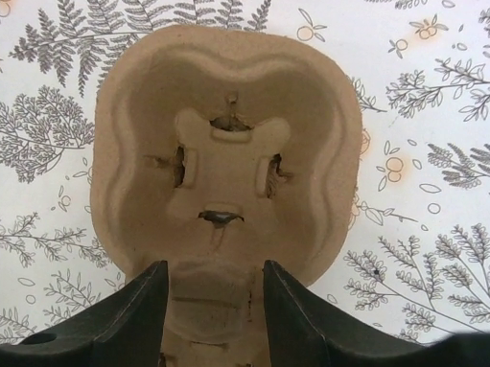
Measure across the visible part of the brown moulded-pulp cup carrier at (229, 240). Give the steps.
True span ~ 9.9 cm
Edge pixels: (96, 232), (339, 247)
Span in pixels = sqrt((339 - 96)**2 + (247 - 232)**2) = 243 px
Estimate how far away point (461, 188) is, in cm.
20.4
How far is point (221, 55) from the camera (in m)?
0.145
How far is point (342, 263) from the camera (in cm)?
21.4
